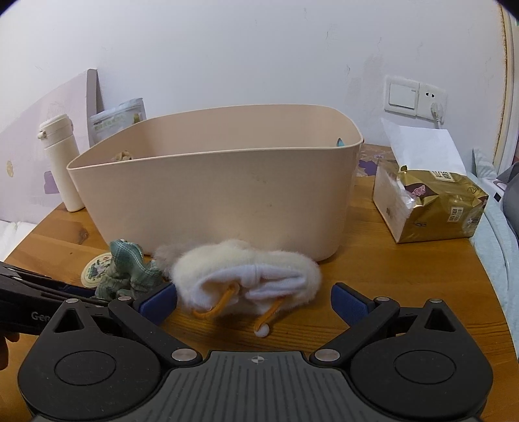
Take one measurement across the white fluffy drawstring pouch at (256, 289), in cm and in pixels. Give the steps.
Actual size ≈ 10.5 cm
Edge pixels: (162, 269), (308, 301)
Size in pixels = √((308 − 162)² + (301 − 269)²) = 149 px
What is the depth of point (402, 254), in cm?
22.6
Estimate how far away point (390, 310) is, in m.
0.078
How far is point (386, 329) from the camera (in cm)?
7.3
